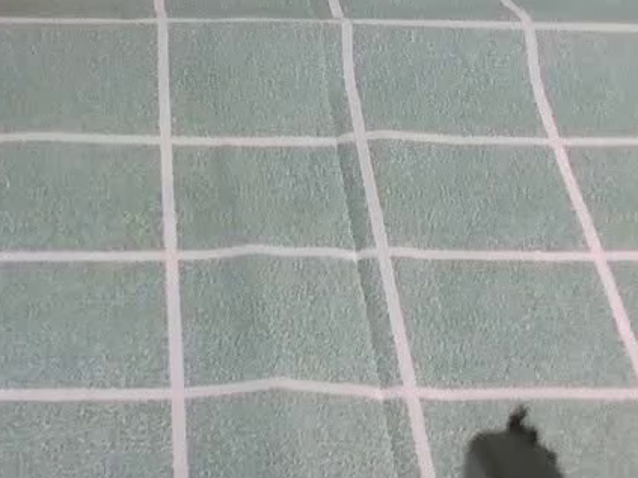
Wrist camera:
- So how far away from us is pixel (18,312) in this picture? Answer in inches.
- About 10.4 in.
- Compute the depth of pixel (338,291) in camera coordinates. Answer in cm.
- Estimated at 27.3 cm.
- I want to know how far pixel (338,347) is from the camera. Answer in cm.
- Depth: 26.3 cm.
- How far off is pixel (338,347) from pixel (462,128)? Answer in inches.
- It's about 2.9 in.
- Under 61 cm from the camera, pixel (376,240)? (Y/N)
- Y
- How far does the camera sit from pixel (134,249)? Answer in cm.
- 28.0 cm, roughly.
